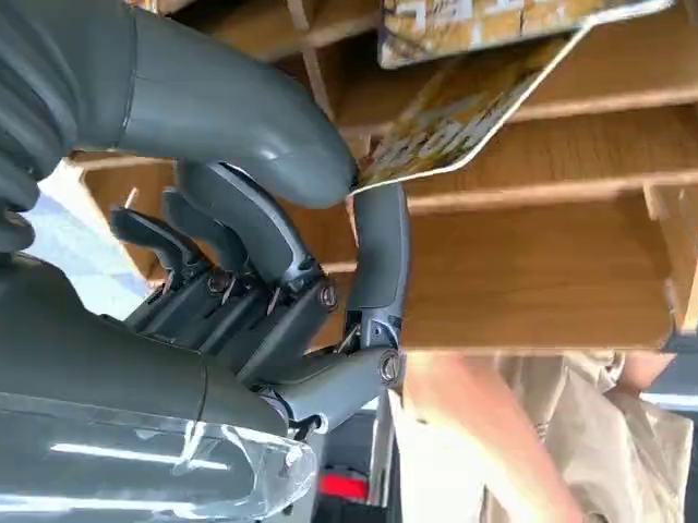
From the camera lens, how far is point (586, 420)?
0.670 meters

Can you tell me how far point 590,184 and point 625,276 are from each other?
0.051 meters

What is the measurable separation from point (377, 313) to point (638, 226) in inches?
4.44

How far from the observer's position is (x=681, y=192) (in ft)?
0.467

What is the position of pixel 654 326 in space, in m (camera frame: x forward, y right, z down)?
(0.149, 0.099, 0.021)

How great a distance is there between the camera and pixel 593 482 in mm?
631

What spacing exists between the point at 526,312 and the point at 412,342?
0.042 m

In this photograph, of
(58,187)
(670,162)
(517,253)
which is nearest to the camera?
(670,162)

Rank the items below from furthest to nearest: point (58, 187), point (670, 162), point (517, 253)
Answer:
point (58, 187) → point (517, 253) → point (670, 162)

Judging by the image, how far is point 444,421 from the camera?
0.476 m

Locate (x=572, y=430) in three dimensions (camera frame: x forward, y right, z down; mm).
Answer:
(656, 314, 239)

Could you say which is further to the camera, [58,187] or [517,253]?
[58,187]

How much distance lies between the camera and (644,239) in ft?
0.550

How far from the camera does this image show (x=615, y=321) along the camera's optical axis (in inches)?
6.08

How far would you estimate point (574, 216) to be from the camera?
0.596 ft

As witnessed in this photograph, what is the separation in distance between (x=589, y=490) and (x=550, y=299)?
23.69 inches

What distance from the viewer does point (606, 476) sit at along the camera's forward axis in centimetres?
64.3

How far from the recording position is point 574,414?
0.669 meters

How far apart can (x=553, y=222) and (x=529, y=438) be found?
38.0cm

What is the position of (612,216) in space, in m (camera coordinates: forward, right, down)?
(0.177, 0.100, -0.017)

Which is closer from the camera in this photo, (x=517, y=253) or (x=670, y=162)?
(x=670, y=162)

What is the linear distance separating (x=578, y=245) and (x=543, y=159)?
5.1cm
